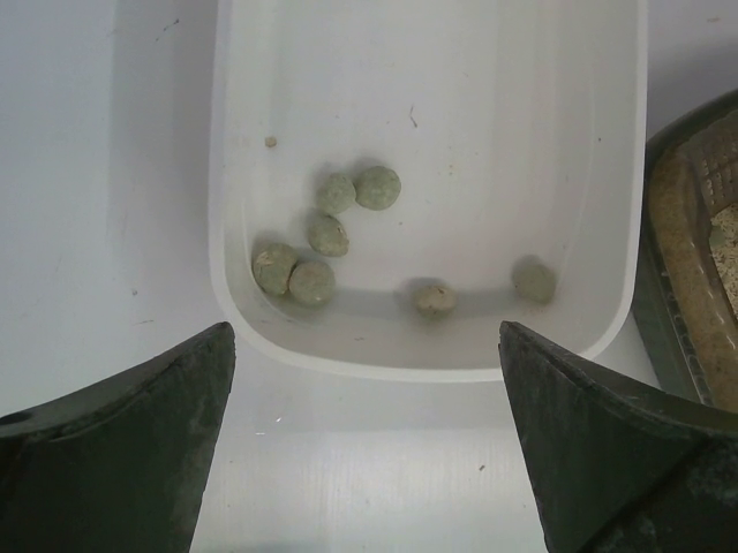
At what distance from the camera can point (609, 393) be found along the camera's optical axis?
0.283ft

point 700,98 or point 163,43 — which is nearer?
point 163,43

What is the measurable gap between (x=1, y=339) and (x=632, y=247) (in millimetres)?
427

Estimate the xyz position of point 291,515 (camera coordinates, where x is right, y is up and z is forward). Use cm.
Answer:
(-6.1, -17.8, 33.2)

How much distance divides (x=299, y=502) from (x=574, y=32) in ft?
1.426

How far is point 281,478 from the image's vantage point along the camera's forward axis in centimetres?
33.1

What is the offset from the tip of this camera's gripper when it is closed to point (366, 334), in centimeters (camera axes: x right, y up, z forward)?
(-0.2, -2.3, 17.9)

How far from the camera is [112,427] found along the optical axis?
0.079m

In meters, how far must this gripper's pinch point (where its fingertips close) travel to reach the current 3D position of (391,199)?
0.199

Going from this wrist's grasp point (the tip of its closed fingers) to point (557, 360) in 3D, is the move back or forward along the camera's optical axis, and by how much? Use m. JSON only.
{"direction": "back", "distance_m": 0.042}

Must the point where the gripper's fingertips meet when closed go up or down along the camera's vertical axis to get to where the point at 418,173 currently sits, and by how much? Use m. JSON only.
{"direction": "up", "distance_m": 0.100}

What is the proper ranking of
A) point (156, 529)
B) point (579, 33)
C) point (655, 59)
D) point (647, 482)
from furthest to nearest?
point (655, 59) → point (579, 33) → point (156, 529) → point (647, 482)

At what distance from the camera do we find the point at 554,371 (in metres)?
0.105

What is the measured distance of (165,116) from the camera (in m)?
0.317

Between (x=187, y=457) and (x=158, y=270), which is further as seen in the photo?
(x=158, y=270)

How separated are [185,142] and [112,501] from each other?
29.0 cm

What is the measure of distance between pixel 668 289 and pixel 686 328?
3.1 centimetres

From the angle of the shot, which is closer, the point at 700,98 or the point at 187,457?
the point at 187,457

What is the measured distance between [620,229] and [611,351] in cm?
13.0

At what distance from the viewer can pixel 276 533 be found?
0.330 metres

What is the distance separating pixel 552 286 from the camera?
1.160 ft

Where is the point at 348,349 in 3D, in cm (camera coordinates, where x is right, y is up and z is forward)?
(-1.6, -4.8, 30.2)

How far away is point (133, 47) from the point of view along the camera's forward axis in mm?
314

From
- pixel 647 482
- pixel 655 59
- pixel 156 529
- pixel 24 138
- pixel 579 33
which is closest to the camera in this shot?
pixel 647 482

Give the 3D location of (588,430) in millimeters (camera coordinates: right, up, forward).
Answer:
(43, -31, 89)

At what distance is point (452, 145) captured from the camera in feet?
1.170

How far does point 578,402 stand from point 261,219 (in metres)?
0.270
